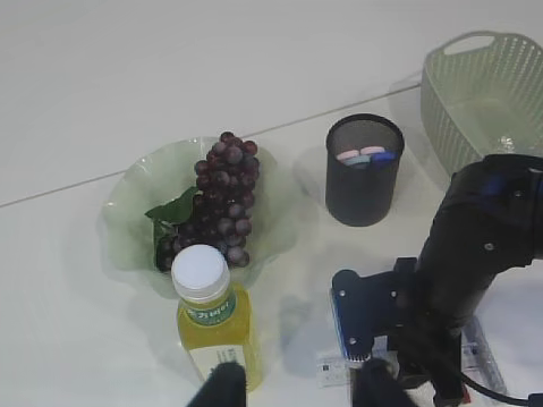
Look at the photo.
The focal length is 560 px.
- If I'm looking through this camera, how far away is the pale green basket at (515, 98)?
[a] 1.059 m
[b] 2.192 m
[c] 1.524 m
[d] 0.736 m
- [d] 0.736 m
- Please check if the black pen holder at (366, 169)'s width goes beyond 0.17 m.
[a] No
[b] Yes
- [a] No
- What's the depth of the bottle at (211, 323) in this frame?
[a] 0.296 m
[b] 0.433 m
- [b] 0.433 m
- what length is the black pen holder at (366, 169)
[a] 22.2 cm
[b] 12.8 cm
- [b] 12.8 cm
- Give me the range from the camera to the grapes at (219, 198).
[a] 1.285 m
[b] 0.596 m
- [b] 0.596 m
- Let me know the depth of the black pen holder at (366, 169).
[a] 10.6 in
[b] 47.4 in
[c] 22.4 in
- [c] 22.4 in
